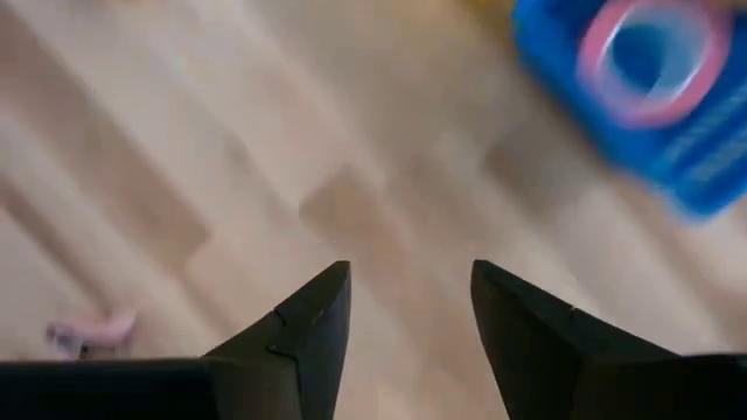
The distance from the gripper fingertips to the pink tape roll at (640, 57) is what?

About 14.6cm

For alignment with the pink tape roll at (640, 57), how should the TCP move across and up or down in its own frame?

10.4cm right, 6.1cm up

